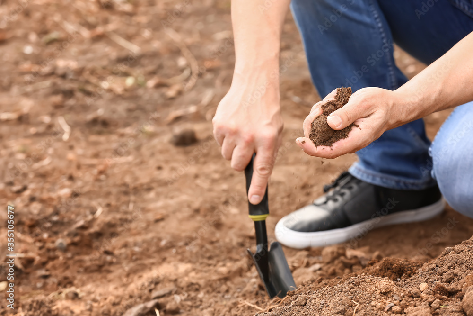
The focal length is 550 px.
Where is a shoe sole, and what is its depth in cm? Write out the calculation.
Pixel: (354, 229)
Edge pixels: (280, 242), (443, 209)
Size in the image = sqrt((443 - 280)^2 + (242 - 209)^2) = 166 px
Physical size ≈ 27.2 cm
Distance from the camera = focal length * physical size / size in the image = 550 * 27.2 / 166 = 90.1 cm
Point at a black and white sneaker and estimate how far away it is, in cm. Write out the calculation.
Pixel: (354, 212)
Edge pixels: (275, 229), (440, 194)
Size in the image = sqrt((440 - 275)^2 + (229 - 194)^2) = 169 px
Physical size ≈ 27.6 cm
Distance from the camera = focal length * physical size / size in the image = 550 * 27.6 / 169 = 89.8 cm
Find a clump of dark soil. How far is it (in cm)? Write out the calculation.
Pixel: (322, 125)
Edge pixels: (319, 145), (345, 87)
Size in the image = sqrt((345 - 319)^2 + (145 - 87)^2) = 64 px
Physical size ≈ 7.4 cm
Distance from the camera = focal length * physical size / size in the image = 550 * 7.4 / 64 = 63.6 cm
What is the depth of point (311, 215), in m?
0.888
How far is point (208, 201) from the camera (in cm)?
100.4
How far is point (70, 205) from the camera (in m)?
0.984
